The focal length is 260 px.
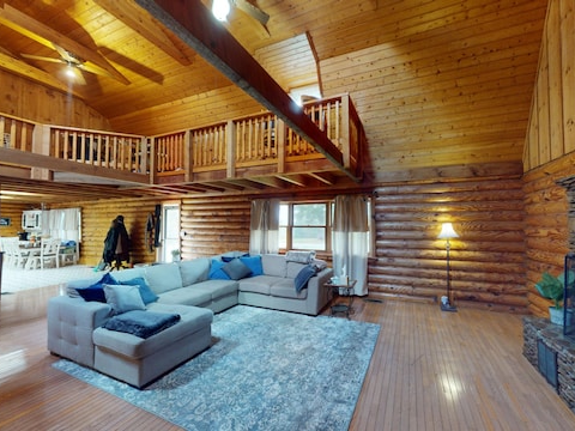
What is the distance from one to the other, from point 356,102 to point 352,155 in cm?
98

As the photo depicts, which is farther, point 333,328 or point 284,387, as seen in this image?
point 333,328

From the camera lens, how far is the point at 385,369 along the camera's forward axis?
8.55ft

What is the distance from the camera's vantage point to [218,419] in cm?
202

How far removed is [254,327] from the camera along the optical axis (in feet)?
12.1

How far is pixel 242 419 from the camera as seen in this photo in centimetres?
201

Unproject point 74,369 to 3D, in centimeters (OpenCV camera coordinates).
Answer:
(-207, 151, 278)

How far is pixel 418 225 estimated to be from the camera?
477 centimetres

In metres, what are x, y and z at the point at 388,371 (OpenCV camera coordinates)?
(1.03, 1.56, 2.56)

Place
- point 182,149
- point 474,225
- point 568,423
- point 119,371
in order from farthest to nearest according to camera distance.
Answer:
point 182,149, point 474,225, point 119,371, point 568,423

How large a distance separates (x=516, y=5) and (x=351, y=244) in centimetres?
417

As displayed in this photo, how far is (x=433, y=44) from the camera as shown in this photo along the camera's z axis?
3.62 metres

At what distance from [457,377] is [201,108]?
6.50m

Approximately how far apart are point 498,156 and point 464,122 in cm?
86

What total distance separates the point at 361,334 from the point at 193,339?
6.72 ft

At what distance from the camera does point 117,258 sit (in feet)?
25.2

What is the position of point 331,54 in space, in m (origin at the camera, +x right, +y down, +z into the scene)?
(0.75, -2.67, 4.32)

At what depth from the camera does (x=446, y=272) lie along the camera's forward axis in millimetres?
4568

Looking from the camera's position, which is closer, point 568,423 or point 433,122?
point 568,423

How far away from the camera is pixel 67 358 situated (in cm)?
295

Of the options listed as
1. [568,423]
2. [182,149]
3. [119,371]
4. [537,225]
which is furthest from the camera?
[182,149]

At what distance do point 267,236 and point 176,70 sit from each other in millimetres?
3959

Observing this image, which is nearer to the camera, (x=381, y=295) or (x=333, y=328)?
(x=333, y=328)
